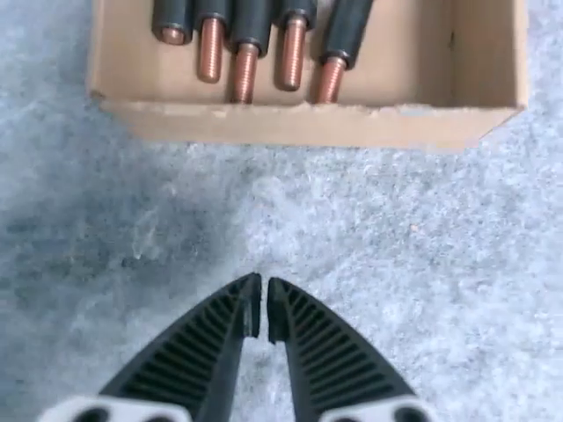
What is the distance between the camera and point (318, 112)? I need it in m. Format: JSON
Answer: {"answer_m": 0.139}
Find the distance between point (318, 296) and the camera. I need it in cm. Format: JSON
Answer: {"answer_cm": 17.8}
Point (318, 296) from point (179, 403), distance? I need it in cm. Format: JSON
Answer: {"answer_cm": 10.6}
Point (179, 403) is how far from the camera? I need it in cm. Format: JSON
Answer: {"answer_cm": 7.8}
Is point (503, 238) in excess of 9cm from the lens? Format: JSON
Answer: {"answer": true}
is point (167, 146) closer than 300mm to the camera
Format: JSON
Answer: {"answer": true}
